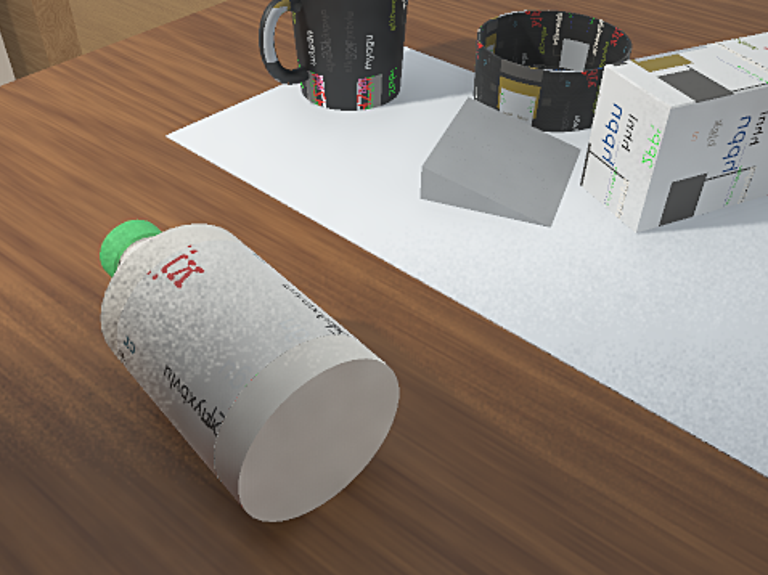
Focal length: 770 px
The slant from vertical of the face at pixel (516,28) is 1 degree.
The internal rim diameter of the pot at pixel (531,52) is 3.9 in.
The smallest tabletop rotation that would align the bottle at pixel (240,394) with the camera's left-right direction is 49 degrees.
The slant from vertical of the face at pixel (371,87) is 4 degrees.
